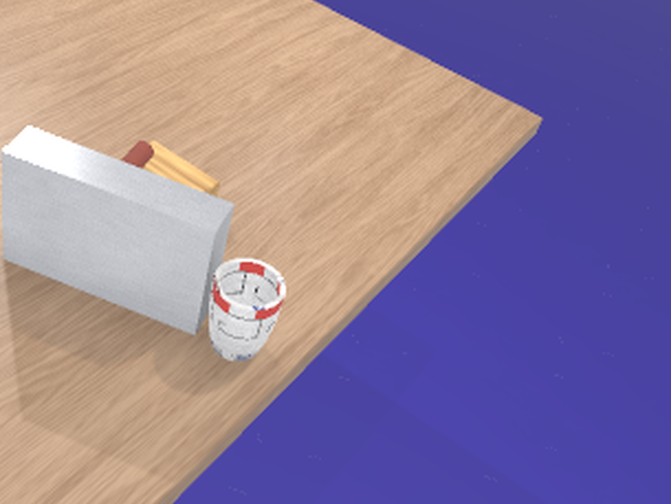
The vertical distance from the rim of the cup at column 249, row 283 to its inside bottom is 7.4 centimeters.
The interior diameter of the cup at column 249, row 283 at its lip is 5.5 centimeters.
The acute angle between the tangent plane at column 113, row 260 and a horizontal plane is 90 degrees.
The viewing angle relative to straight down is 50 degrees.
